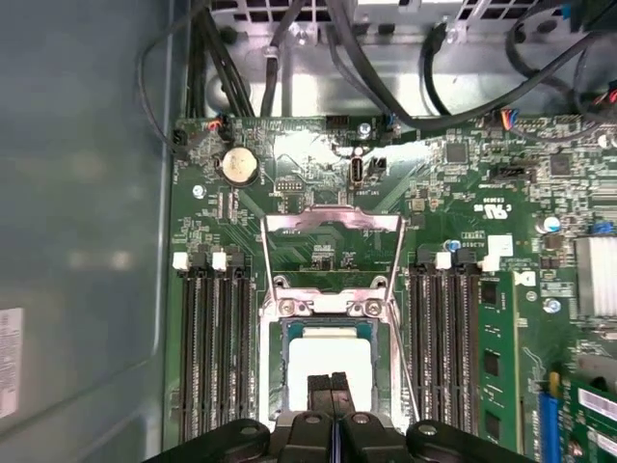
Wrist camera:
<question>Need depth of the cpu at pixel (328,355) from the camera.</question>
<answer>~19.9 centimeters</answer>
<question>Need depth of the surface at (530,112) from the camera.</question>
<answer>~22.9 centimeters</answer>
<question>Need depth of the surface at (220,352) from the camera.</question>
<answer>~20.6 centimeters</answer>
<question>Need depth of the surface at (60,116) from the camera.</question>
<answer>~12.8 centimeters</answer>
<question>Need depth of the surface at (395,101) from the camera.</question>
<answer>~18.7 centimeters</answer>
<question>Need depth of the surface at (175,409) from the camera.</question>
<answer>~20.5 centimeters</answer>
